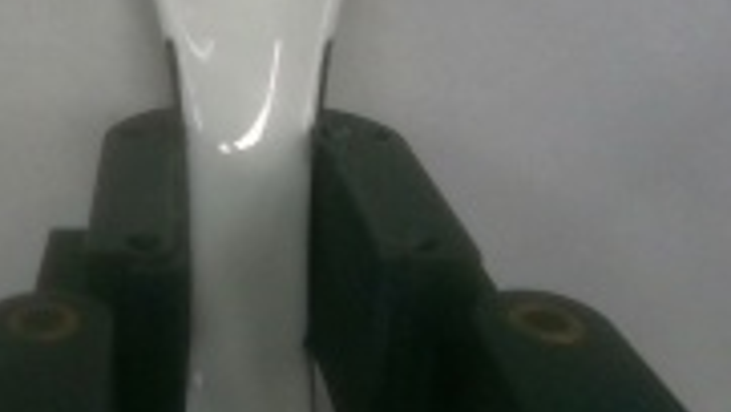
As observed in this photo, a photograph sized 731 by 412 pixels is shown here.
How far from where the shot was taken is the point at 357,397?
7.8 centimetres

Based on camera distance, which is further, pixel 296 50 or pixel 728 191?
pixel 728 191

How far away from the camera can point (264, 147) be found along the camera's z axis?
9.0cm

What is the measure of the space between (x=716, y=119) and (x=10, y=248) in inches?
3.67

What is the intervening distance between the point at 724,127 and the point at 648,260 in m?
0.02

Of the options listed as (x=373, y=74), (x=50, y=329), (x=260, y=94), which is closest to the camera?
(x=50, y=329)

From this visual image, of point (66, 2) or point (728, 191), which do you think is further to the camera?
point (728, 191)

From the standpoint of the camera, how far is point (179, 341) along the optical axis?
7.2 centimetres

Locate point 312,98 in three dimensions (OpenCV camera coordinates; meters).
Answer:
(-0.006, -0.011, 0.091)

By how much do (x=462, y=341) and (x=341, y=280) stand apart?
13mm

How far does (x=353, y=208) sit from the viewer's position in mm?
79

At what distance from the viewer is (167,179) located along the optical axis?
8.2cm

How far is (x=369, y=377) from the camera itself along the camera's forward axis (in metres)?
0.07

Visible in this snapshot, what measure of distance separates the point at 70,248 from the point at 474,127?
0.06 m

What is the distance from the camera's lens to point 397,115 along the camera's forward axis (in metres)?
0.12

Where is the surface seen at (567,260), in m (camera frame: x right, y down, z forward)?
(0.025, 0.007, 0.123)

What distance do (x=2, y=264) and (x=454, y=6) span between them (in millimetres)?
68

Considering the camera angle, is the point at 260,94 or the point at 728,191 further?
the point at 728,191

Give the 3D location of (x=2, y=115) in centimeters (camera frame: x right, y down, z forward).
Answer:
(-4.6, -1.1, 10.6)

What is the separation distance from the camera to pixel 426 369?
0.07 meters

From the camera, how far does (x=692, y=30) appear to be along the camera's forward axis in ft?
0.41

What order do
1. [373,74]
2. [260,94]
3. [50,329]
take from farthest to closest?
1. [373,74]
2. [260,94]
3. [50,329]
